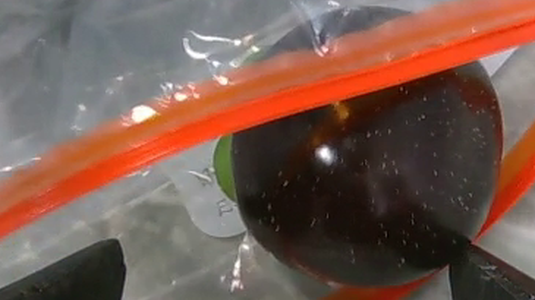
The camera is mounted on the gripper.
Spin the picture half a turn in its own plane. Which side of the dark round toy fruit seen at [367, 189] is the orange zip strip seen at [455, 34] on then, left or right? left
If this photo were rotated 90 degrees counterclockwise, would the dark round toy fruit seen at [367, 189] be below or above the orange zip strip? below
